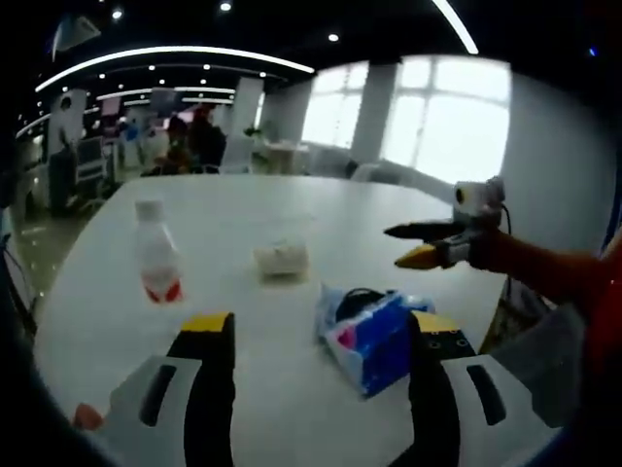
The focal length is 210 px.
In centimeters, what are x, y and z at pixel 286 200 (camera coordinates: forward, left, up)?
(76.0, 12.4, 10.3)

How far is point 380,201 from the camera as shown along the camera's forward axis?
1068 mm

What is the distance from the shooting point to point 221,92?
4.300 meters

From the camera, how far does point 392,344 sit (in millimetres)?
217

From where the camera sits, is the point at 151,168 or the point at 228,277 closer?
the point at 228,277

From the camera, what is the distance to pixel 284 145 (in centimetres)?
331.3

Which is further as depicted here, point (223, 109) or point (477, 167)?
point (223, 109)

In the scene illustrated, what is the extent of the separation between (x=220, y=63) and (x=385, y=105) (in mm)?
3948

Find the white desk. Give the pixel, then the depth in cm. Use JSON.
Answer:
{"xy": [368, 229], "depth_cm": 66.7}

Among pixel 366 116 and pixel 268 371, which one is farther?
pixel 366 116

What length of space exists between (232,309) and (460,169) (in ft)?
8.534

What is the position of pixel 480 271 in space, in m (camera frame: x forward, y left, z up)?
(0.526, -0.541, -0.146)

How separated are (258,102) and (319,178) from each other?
4.913 metres

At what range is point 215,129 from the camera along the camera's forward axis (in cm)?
209.3

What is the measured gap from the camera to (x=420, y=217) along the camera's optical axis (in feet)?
3.154

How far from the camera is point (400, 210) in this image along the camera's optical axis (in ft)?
3.263

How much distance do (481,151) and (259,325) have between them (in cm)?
260.3

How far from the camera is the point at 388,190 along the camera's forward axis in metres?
1.484
